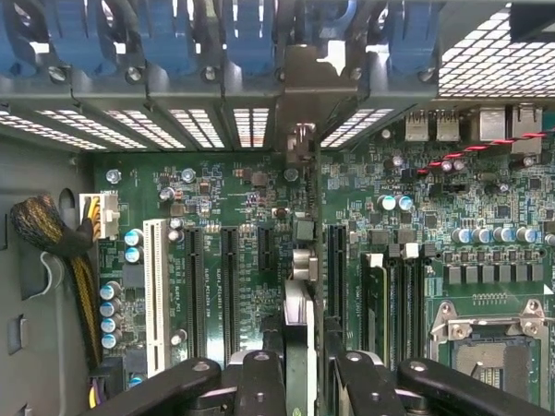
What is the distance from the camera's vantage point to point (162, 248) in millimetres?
197

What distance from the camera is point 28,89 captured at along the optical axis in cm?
9.7

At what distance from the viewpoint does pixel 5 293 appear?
0.140m

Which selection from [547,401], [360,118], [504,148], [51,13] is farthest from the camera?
[547,401]

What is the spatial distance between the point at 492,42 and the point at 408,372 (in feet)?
0.344

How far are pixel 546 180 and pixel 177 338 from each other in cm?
23.8

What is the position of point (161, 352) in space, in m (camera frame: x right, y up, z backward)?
(-0.063, -0.079, -0.195)

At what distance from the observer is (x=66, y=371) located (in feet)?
0.595

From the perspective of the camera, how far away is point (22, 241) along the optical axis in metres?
0.151

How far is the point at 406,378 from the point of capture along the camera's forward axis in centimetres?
9.5

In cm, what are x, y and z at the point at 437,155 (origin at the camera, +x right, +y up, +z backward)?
(9.4, 3.1, -21.4)

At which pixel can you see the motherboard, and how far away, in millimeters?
(447, 225), 216 millimeters

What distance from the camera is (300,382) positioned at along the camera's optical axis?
0.412 feet

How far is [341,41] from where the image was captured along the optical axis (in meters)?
0.101

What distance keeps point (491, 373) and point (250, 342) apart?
0.148 m

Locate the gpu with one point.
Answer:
(300, 272)

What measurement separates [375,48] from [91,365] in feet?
0.696

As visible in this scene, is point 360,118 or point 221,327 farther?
point 221,327

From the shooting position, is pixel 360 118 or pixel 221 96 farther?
pixel 360 118
